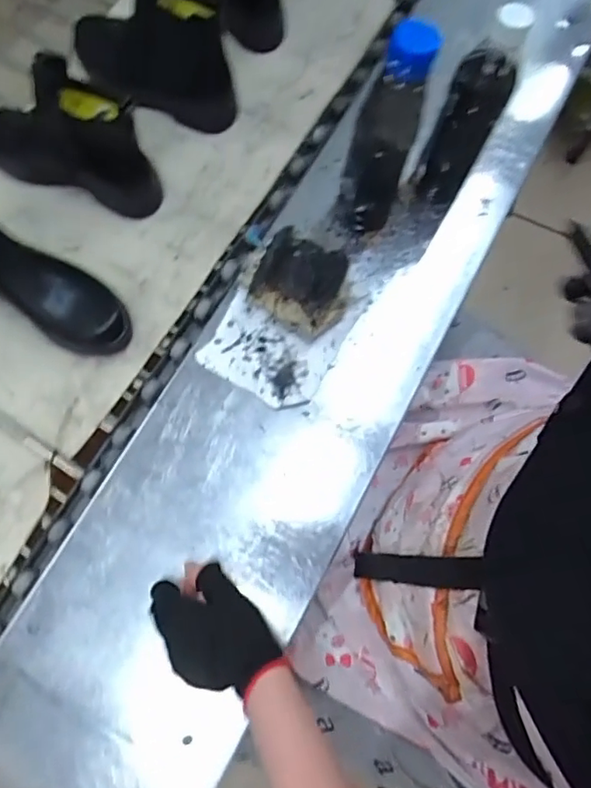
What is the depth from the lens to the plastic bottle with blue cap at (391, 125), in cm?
57.1
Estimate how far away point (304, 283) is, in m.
0.544
